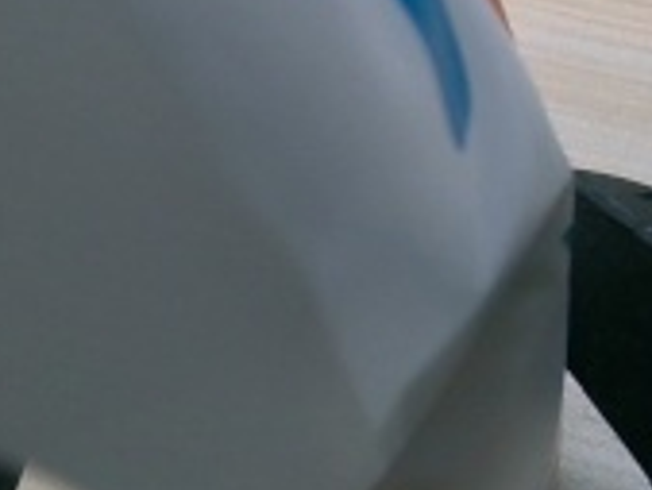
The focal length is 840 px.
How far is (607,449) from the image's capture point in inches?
4.97

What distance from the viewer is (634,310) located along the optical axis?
8.4 cm

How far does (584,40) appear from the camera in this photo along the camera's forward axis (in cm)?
16.9

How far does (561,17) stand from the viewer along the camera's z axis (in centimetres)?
17.4

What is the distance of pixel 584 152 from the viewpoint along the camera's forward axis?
0.506ft

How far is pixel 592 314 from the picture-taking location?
0.297 feet
